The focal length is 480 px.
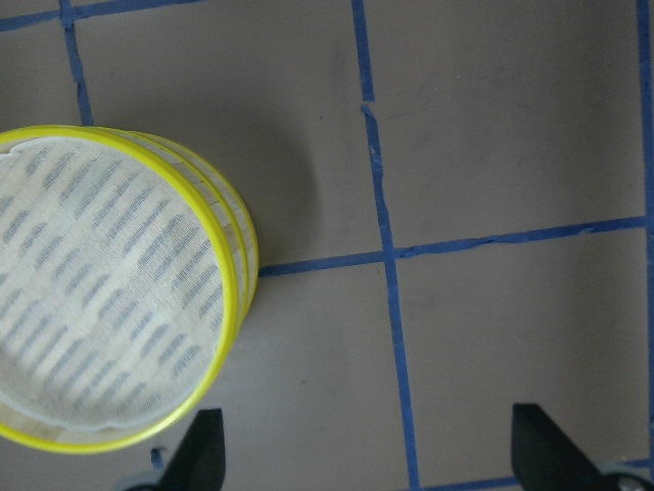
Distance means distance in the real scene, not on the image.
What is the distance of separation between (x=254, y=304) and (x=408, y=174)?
0.182 meters

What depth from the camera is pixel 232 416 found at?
1.500 feet

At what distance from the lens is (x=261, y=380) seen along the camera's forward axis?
450 millimetres

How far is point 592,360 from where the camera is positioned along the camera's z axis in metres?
0.448

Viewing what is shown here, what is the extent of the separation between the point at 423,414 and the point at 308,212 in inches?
8.80

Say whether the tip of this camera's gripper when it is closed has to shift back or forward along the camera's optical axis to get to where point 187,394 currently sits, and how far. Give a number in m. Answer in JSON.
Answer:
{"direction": "forward", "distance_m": 0.175}

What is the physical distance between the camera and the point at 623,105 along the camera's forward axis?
408 mm

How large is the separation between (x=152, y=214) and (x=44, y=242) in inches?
3.21

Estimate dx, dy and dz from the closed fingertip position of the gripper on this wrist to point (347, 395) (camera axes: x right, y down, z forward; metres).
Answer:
(0.006, 0.085, 0.293)

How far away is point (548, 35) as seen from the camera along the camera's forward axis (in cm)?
39.8

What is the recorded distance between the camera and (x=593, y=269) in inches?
17.04

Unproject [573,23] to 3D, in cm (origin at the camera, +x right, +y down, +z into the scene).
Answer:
(20.5, -18.7, 39.7)

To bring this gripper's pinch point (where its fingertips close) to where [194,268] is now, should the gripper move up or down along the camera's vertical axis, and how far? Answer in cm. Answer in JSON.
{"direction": "up", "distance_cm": 4.1}

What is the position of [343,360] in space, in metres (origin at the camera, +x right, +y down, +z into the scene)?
(0.014, 0.108, 0.447)

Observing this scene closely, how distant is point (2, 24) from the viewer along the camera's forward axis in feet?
1.298

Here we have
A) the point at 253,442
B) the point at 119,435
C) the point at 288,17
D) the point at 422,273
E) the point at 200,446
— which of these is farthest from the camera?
the point at 253,442

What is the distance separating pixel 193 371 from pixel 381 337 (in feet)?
0.577

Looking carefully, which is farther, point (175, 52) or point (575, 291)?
point (575, 291)

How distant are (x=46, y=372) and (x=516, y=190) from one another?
40.6 cm

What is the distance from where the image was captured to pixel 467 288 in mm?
436

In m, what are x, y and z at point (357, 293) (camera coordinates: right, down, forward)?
(0.026, 0.044, 0.436)

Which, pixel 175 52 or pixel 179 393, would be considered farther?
pixel 175 52

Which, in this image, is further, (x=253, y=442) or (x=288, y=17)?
(x=253, y=442)

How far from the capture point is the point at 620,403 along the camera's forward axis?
1.493ft

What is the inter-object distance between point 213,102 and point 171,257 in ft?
0.482

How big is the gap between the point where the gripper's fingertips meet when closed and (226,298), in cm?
16.9

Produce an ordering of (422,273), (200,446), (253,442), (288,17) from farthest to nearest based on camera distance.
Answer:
(253,442) → (422,273) → (288,17) → (200,446)
